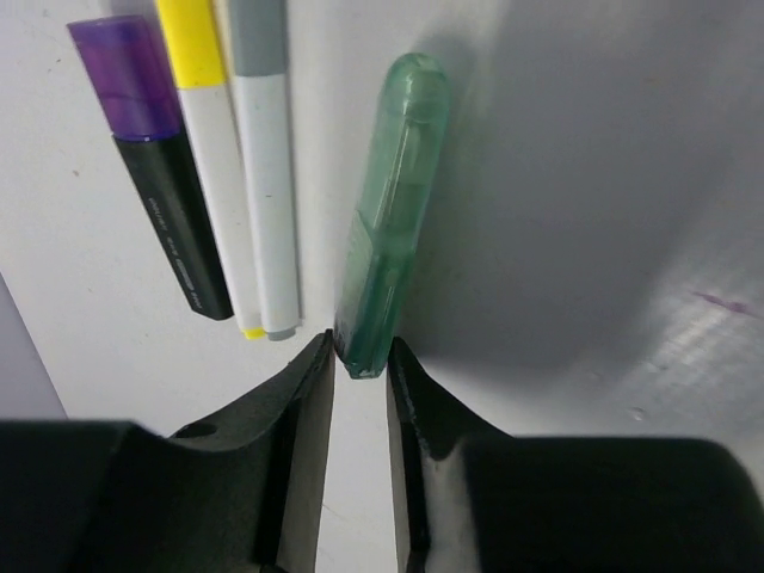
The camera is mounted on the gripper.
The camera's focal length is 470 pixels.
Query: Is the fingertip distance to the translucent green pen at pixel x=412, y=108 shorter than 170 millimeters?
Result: Yes
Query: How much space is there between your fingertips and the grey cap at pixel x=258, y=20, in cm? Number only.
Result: 9
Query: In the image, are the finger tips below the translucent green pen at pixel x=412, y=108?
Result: Yes
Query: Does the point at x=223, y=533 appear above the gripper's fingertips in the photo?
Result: No
